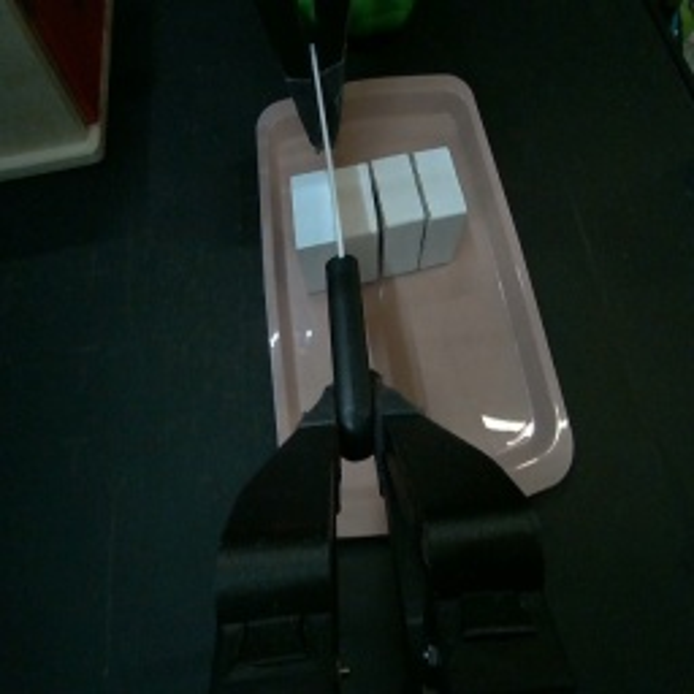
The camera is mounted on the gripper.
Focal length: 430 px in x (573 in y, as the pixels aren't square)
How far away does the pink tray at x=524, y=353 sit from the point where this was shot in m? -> 0.235
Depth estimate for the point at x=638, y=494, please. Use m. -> 0.215
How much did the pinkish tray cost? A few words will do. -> Can't tell from the photo.
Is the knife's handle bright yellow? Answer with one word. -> No
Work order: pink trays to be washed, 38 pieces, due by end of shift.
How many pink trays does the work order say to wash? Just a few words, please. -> 38 pieces
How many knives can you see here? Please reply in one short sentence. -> There is one knife.
